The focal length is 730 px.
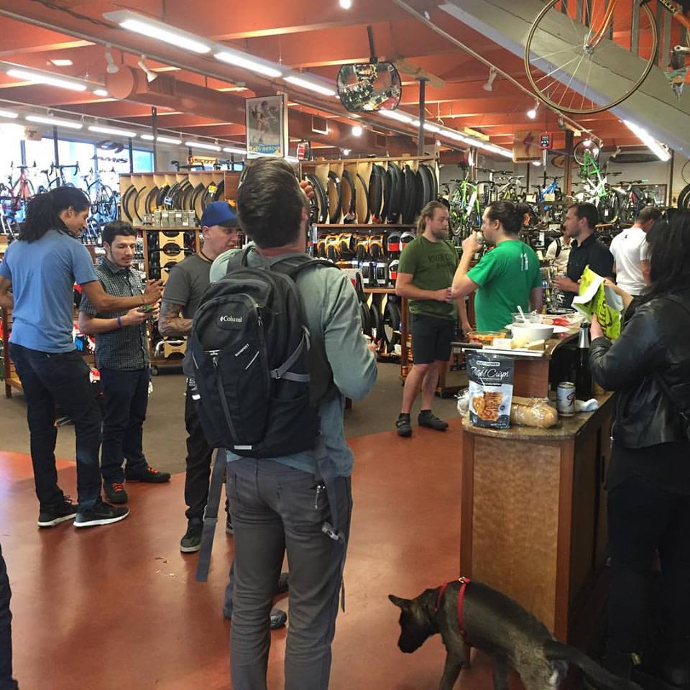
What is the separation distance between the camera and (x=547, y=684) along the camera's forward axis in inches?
84.9

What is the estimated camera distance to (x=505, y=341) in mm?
2809

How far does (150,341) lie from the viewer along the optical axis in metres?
8.55

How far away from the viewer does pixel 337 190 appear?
8.28 meters

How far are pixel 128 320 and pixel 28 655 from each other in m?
1.82

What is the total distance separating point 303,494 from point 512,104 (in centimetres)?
1492

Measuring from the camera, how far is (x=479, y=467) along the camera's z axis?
267 centimetres

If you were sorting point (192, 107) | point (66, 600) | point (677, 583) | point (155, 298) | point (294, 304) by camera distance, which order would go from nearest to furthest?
point (294, 304)
point (677, 583)
point (66, 600)
point (155, 298)
point (192, 107)

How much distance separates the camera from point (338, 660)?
2.72 m

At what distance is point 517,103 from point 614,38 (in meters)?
5.95

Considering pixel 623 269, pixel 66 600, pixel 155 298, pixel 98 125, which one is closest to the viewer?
pixel 66 600

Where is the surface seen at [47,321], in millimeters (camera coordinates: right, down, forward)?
(-1497, -118, 3676)

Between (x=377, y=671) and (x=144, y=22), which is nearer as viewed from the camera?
(x=377, y=671)

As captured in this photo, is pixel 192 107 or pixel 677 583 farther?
pixel 192 107

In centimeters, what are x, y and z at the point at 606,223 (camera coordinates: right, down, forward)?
(428, -199, 1195)

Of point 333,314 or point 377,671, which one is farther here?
point 377,671

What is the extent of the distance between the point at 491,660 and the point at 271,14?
311 inches

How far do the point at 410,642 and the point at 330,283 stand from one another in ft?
4.58

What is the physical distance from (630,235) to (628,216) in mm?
8439

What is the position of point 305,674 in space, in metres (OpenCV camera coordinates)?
(-0.11, 0.89, 1.97)

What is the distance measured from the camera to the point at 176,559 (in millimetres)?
3588

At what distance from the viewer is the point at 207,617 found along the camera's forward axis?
304 centimetres

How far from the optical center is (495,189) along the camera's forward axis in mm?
13430
